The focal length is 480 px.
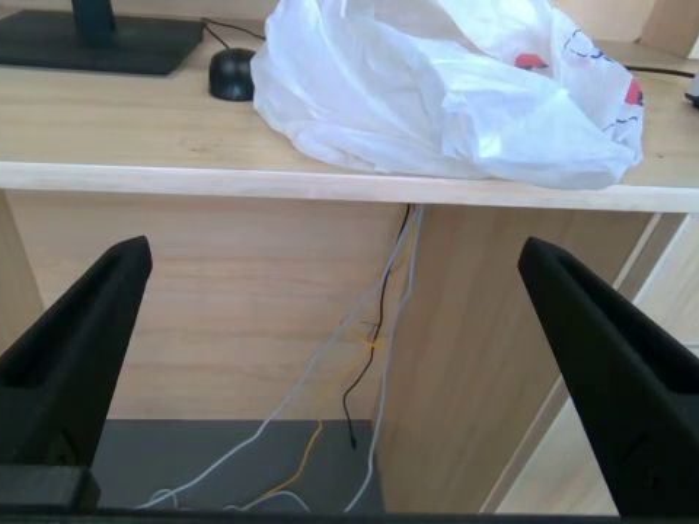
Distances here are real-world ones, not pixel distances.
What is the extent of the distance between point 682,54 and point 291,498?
1085 millimetres

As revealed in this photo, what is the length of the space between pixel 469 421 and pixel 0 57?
2.313 feet

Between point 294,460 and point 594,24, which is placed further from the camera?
point 294,460

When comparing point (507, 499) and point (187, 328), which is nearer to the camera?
point (507, 499)

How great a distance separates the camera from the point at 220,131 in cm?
35.3

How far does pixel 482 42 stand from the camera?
0.489 meters

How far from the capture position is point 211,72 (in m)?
0.415

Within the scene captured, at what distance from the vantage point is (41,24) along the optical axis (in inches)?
19.99

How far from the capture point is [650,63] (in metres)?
0.670

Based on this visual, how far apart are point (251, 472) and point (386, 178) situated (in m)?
0.973

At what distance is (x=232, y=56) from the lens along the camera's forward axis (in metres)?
0.414

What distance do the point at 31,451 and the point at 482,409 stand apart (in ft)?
2.084

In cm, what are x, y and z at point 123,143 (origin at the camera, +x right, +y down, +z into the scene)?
(-16.4, -8.6, 32.3)

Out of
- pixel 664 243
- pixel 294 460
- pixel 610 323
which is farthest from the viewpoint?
pixel 294 460

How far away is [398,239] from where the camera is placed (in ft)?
2.870

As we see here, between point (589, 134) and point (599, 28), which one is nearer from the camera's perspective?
point (589, 134)

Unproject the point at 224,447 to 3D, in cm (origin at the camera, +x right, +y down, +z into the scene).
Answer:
(-30.3, 44.9, 109.8)

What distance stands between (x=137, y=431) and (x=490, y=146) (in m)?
1.138

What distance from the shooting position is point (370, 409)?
1.171 meters

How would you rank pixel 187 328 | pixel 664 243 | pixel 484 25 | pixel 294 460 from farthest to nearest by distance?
pixel 294 460 → pixel 187 328 → pixel 484 25 → pixel 664 243

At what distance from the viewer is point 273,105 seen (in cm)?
36.0

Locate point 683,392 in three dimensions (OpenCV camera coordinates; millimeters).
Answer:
(62, 24, 92)

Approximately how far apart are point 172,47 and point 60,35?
0.128 m
